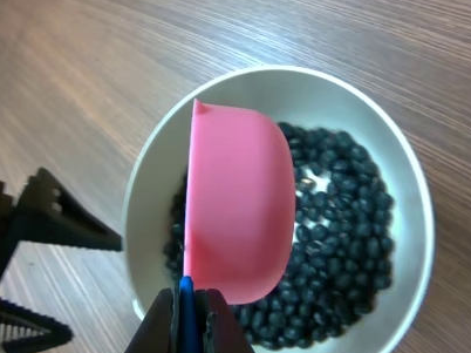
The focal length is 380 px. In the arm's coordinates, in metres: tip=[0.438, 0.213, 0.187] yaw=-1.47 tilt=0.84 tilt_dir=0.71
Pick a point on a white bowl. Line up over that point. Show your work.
White bowl: at (298, 94)
Going straight down, the gripper lands at: (249, 296)
Offset right in the picture ≈ -0.004 m
Offset up in the picture ≈ 0.103 m
Picture right, in the arm's axes = (cos(yaw), sin(yaw)) = (cos(-1.47), sin(-1.47)) = (0.101, -0.995)
Picture up, in the arm's axes = (-sin(yaw), cos(yaw)) = (0.995, 0.101)
Move = offset right × picture right + offset up × picture up = -0.004 × (0.101, -0.995) + 0.103 × (0.995, 0.101) = (0.102, 0.014) m
Goal = tip + move = (0.438, 0.213) + (0.102, 0.014) = (0.540, 0.227) m
Length of the move = √(0.102² + 0.014²) = 0.103 m
Already lined up (within 0.02 m)? 0.103 ≥ 0.02, so no
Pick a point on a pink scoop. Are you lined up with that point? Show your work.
Pink scoop: at (240, 175)
Going straight down, the gripper lands at: (249, 296)
Offset right in the picture ≈ 0.002 m
Offset up in the picture ≈ 0.039 m
Picture right, in the arm's axes = (cos(yaw), sin(yaw)) = (cos(-1.47), sin(-1.47)) = (0.101, -0.995)
Picture up, in the arm's axes = (-sin(yaw), cos(yaw)) = (0.995, 0.101)
Move = offset right × picture right + offset up × picture up = 0.002 × (0.101, -0.995) + 0.039 × (0.995, 0.101) = (0.039, 0.002) m
Goal = tip + move = (0.438, 0.213) + (0.039, 0.002) = (0.477, 0.215) m
Length of the move = √(0.039² + 0.002²) = 0.039 m
Lined up (within 0.02 m)? 0.039 ≥ 0.02, so no
